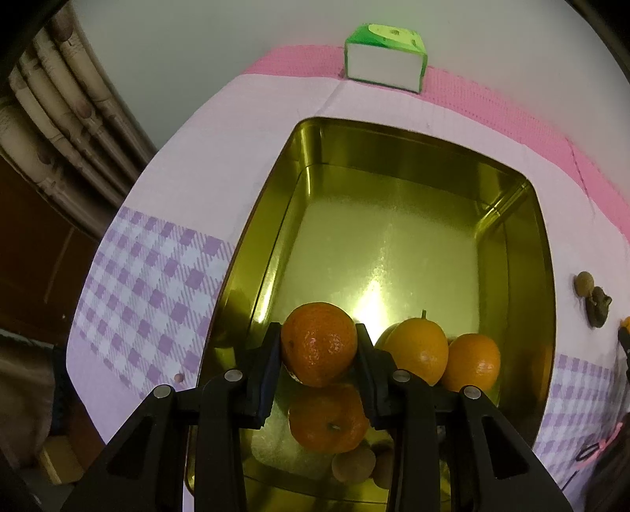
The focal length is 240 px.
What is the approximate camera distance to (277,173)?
0.128 meters

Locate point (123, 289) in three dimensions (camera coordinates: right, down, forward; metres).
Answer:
(-0.162, 0.019, 0.156)

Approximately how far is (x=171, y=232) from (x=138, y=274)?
0.045 metres

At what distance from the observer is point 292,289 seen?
0.147 m

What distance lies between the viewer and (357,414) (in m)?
0.095

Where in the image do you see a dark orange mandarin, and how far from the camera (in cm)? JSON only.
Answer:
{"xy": [319, 344], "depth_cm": 9.7}

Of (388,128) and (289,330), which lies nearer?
(289,330)

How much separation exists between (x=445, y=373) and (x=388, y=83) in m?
0.306

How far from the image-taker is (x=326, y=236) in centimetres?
15.8

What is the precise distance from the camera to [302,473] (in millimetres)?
107

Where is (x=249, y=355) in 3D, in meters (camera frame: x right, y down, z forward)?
(-0.027, 0.036, 0.092)

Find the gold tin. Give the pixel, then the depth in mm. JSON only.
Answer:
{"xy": [512, 252], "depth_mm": 139}

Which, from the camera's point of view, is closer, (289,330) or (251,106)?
(289,330)

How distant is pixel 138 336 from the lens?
0.142 m

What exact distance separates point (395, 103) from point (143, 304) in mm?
312

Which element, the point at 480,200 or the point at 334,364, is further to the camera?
the point at 480,200

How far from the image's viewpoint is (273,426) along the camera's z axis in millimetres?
119

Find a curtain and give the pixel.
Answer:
(59,117)

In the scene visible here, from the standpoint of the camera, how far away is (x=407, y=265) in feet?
0.489

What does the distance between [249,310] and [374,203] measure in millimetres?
110
